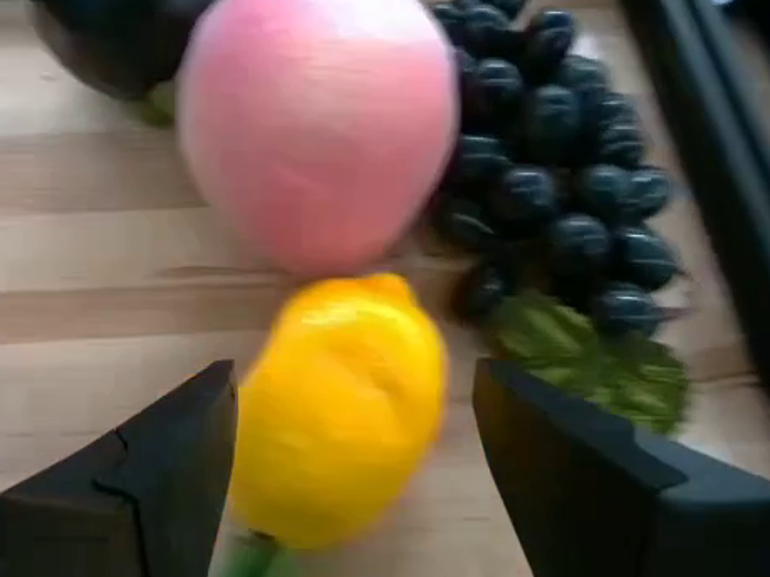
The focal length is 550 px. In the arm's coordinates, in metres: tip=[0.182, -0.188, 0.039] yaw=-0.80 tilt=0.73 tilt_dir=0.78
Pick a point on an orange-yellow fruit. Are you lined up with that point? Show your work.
Orange-yellow fruit: at (341, 389)
Where the gripper would land if lowered vertically: (362, 389)
Gap right in the picture ≈ -0.006 m
Gap up in the picture ≈ 0.000 m
Picture right, in the arm's axes = (cos(yaw), sin(yaw)) = (cos(-0.80), sin(-0.80)) = (0.697, -0.717)
Picture up, in the arm's axes = (-sin(yaw), cos(yaw)) = (0.717, 0.697)
Move = gap right · picture right + gap up · picture up = -0.006 · (0.697, -0.717) + 0.000 · (0.717, 0.697) = (-0.004, 0.004) m
New position = tip + move = (0.182, -0.188) + (-0.004, 0.004) = (0.178, -0.184) m
Distance to move = √((-0.004)² + 0.004²) = 0.006 m
Lined up (within 0.02 m)? 0.006 < 0.02, so yes
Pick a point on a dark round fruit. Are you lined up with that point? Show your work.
Dark round fruit: at (643, 259)
Where the gripper would land if lowered vertically: (362, 389)
Gap right in the picture ≈ 0.086 m
Gap up in the picture ≈ 0.044 m
Picture right, in the arm's axes = (cos(yaw), sin(yaw)) = (cos(-0.80), sin(-0.80)) = (0.697, -0.717)
Picture up, in the arm's axes = (-sin(yaw), cos(yaw)) = (0.717, 0.697)
Move = gap right · picture right + gap up · picture up = 0.086 · (0.697, -0.717) + 0.044 · (0.717, 0.697) = (0.091, -0.031) m
New position = tip + move = (0.182, -0.188) + (0.091, -0.031) = (0.273, -0.219) m
Distance to move = √(0.091² + (-0.031)²) = 0.096 m
Lined up (within 0.02 m)? 0.096 ≥ 0.02, so no
